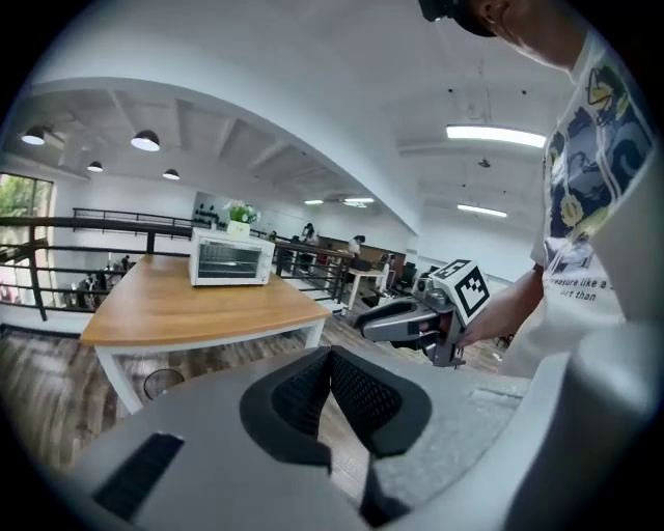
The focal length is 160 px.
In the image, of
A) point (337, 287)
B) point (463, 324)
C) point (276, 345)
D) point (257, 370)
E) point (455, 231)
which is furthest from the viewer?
point (455, 231)

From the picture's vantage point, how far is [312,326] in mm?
884

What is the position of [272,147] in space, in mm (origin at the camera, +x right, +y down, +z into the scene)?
(-1680, -3307, 3650)

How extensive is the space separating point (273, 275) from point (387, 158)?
3432 millimetres

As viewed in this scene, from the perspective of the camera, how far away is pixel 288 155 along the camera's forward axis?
3.927 meters

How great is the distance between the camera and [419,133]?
232.5cm

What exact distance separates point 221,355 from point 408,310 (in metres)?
1.848

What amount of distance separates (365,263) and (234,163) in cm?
554.3

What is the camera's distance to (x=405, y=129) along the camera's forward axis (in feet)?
7.721

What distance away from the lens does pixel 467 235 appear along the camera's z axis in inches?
168.03

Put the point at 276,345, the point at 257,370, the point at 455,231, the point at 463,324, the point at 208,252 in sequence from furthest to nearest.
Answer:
the point at 455,231 → the point at 276,345 → the point at 208,252 → the point at 463,324 → the point at 257,370

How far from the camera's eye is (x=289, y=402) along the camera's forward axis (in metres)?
0.061

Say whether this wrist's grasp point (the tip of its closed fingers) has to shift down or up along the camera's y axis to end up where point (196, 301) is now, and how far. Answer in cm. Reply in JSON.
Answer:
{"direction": "down", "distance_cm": 12.4}

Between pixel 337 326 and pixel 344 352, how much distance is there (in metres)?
2.689

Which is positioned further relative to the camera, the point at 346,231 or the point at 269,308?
the point at 346,231

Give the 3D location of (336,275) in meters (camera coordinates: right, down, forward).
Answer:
(0.098, 0.222, 3.234)

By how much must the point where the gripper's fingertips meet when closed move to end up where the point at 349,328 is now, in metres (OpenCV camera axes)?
(0.288, 1.046, 2.466)

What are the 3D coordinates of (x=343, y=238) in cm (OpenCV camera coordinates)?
(48.9, -109.6, 631.9)

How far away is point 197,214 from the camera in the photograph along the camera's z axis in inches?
161.55

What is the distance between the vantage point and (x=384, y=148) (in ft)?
9.137

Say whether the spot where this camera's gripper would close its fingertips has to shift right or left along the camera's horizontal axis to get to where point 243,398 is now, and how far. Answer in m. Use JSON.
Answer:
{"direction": "left", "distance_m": 0.044}

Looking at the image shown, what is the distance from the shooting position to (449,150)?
2445mm

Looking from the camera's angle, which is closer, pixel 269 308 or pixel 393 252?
pixel 269 308

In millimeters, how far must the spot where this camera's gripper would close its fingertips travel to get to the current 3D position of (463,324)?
181

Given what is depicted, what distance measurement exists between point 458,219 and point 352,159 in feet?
15.182

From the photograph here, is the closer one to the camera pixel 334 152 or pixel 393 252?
pixel 334 152

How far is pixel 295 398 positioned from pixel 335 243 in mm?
6206
